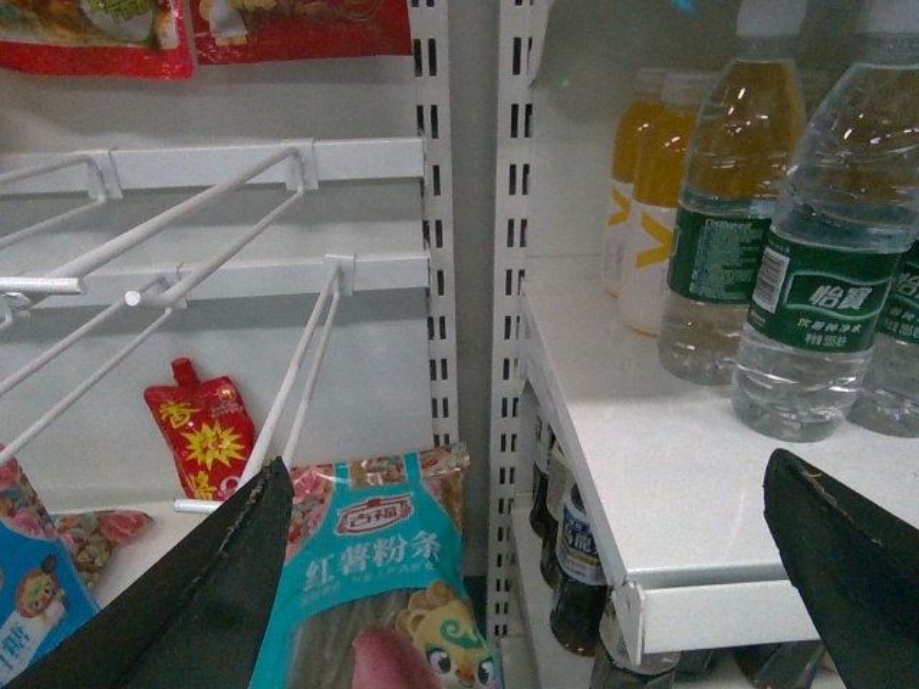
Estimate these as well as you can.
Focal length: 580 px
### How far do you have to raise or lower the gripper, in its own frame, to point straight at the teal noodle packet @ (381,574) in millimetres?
Down: 342 mm.

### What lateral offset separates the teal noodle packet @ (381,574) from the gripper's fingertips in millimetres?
Left: 85 mm.

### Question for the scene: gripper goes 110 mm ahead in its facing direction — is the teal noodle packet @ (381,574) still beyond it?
Yes.

